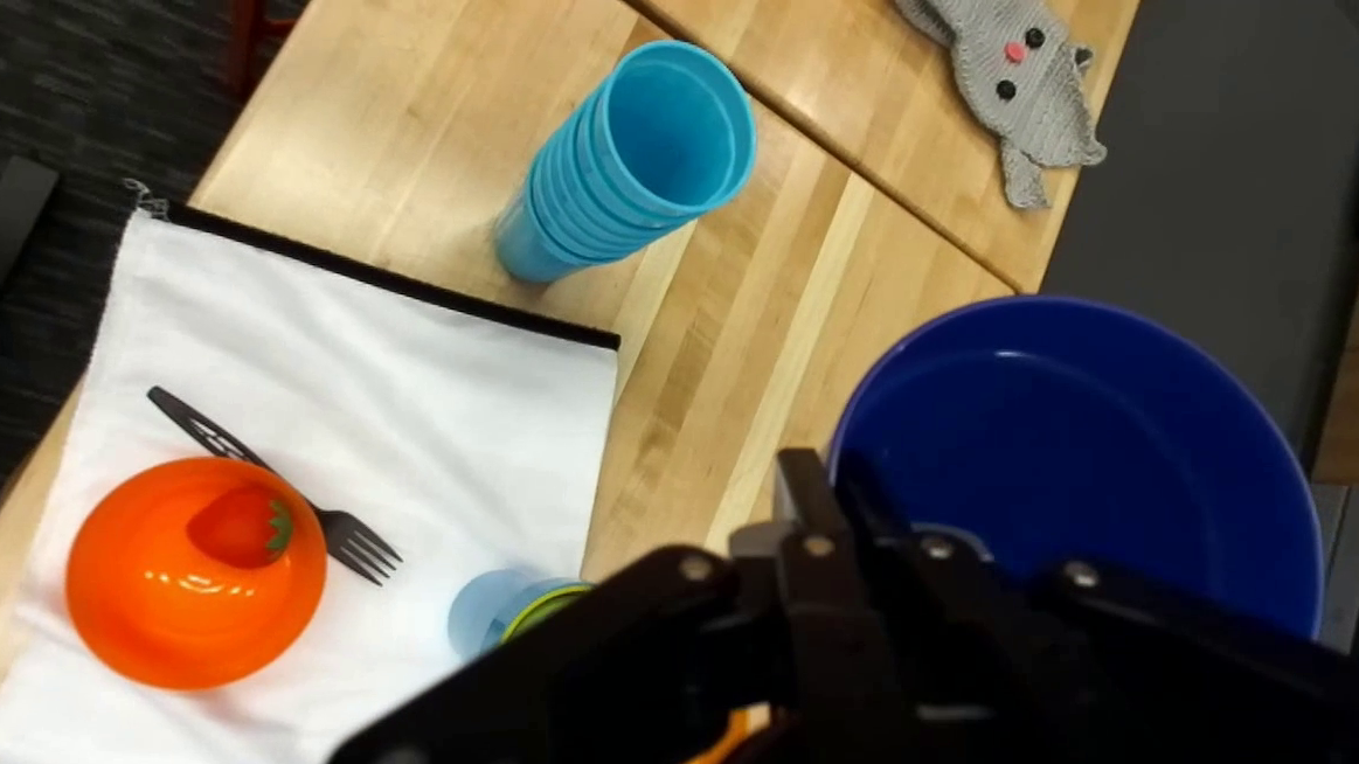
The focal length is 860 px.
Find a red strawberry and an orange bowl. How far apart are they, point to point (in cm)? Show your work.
Red strawberry: at (242, 523), depth ≈ 46.0 cm
Orange bowl: at (186, 620), depth ≈ 46.7 cm
Gap across the image ≈ 6.3 cm
Depth gap = 46.7 - 46.0 = 0.7 cm
Total distance = √(gap across the image² + depth gap²) = √(6.3² + 0.7²) = 6.3 cm
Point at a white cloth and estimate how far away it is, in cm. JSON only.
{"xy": [420, 410], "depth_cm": 53.5}
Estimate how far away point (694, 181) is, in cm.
41.2
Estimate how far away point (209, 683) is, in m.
0.45
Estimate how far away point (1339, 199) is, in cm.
231.1
